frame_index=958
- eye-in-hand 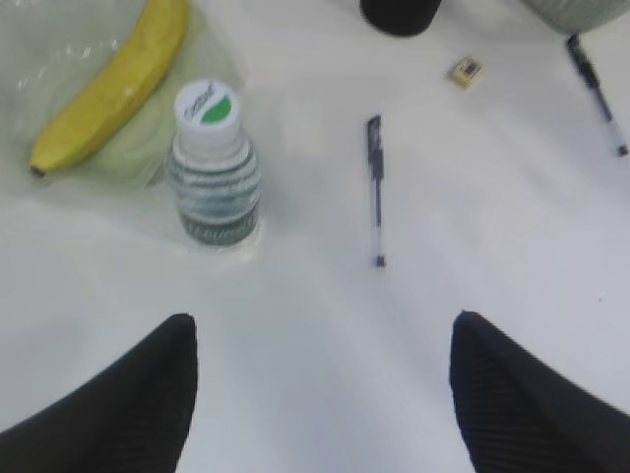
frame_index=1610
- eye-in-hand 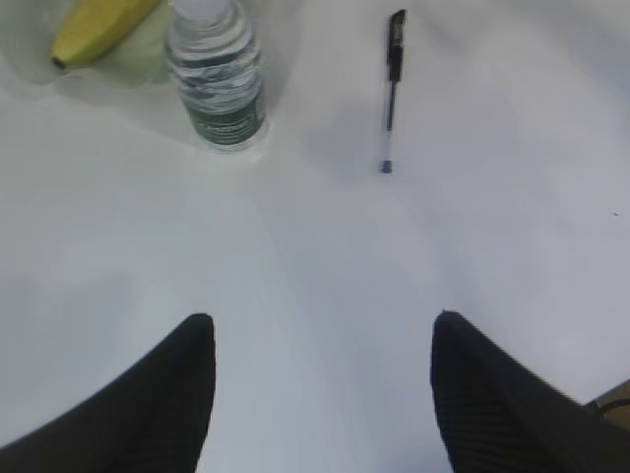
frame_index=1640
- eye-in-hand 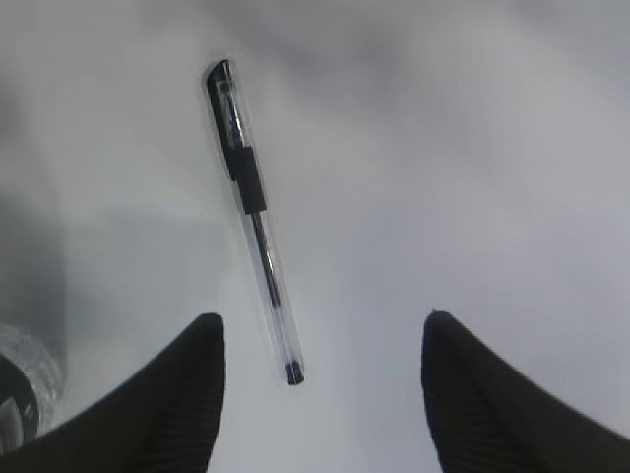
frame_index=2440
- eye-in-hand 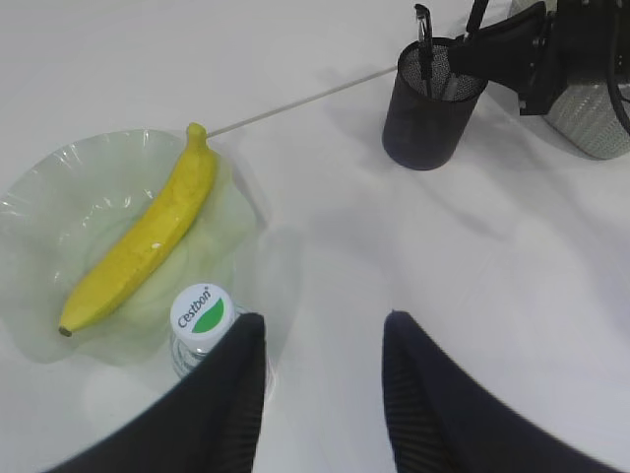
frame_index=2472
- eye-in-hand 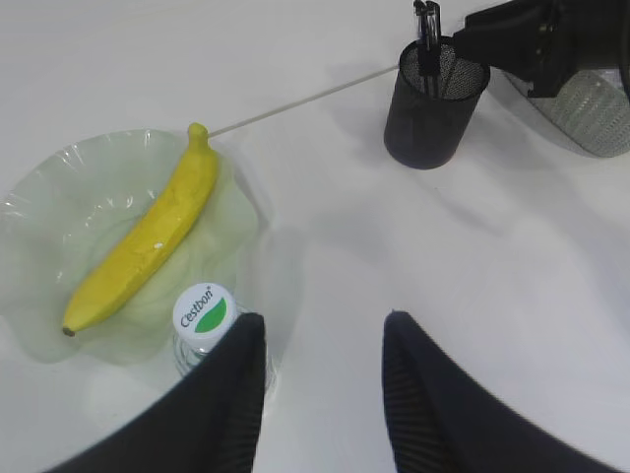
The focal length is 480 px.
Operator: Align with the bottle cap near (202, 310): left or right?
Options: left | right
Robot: left
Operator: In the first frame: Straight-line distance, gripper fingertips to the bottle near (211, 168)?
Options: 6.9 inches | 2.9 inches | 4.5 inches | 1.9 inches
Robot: 6.9 inches
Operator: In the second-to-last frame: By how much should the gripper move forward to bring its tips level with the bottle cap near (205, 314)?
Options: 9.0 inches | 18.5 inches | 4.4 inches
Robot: 4.4 inches
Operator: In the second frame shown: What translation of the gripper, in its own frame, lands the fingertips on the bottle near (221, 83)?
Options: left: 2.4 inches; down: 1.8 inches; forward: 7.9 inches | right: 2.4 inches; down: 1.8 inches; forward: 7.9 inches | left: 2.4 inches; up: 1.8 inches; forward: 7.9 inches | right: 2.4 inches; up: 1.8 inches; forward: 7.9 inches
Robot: left: 2.4 inches; up: 1.8 inches; forward: 7.9 inches
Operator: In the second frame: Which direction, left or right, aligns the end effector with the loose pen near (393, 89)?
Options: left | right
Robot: right
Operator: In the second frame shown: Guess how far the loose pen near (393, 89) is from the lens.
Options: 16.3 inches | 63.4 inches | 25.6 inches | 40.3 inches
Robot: 16.3 inches
